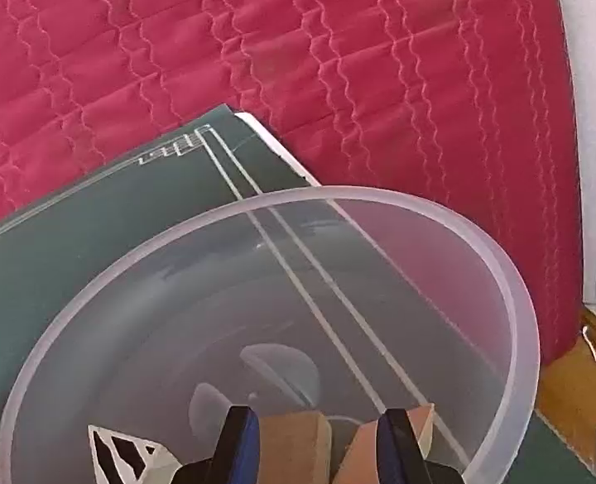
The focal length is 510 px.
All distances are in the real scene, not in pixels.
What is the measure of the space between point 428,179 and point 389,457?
620 millimetres

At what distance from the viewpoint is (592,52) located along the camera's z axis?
0.642 meters

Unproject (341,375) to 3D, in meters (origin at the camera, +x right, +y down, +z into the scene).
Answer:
(0.018, 0.055, 0.205)

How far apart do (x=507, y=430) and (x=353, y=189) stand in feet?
0.531

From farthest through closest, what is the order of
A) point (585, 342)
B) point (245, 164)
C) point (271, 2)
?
point (585, 342)
point (271, 2)
point (245, 164)

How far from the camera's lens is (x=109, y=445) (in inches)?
6.48

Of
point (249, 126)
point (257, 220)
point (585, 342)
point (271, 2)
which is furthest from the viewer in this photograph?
point (585, 342)

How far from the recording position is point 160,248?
27.6cm

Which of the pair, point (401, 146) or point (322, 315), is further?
point (401, 146)

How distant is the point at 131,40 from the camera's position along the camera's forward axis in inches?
20.36

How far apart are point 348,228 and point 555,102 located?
0.611 metres

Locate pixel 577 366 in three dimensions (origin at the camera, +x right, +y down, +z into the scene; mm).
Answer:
(588, 251, 934)

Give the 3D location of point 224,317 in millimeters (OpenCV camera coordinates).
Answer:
(-38, 39, 260)

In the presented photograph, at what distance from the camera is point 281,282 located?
270 millimetres

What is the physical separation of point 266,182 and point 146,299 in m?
0.149

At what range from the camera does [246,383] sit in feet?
0.712

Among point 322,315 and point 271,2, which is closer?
point 322,315

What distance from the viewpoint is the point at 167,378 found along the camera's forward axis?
0.234m

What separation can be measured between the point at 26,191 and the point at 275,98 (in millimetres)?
317

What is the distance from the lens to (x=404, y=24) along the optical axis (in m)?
0.589

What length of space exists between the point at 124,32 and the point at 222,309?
1.300ft

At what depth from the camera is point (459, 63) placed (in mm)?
628

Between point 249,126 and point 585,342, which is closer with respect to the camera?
point 249,126
